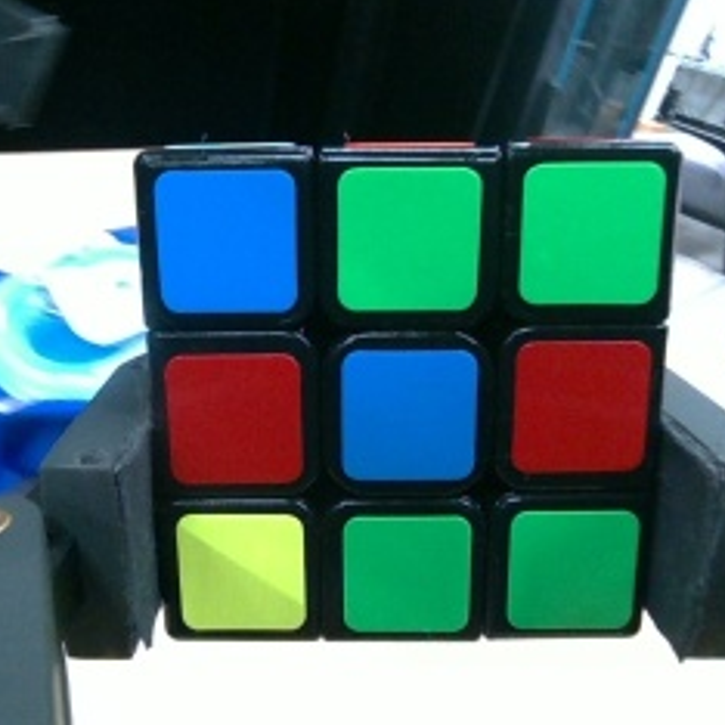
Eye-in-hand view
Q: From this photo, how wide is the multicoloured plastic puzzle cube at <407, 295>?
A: about 5.9 cm
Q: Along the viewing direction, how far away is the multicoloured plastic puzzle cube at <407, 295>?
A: about 7.6 cm
